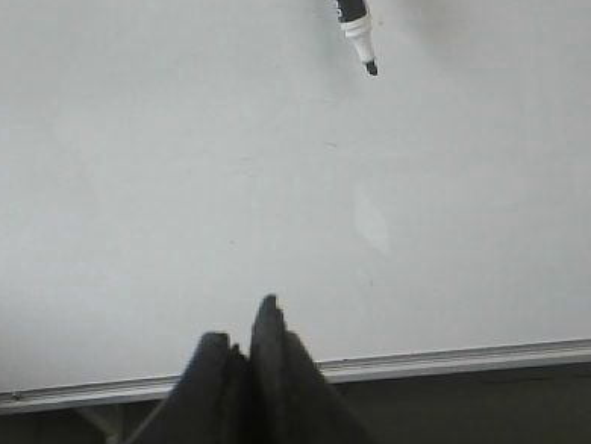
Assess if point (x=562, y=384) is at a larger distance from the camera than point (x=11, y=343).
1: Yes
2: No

1

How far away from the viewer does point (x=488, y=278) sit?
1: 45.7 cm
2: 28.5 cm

1

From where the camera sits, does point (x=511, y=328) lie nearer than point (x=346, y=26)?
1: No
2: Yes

1

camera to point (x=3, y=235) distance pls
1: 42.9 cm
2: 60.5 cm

1

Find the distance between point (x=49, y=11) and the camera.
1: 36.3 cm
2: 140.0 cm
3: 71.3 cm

1

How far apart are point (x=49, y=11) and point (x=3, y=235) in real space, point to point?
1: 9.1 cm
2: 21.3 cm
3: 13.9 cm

3

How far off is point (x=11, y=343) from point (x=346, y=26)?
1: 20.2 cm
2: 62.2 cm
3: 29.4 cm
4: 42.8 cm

3

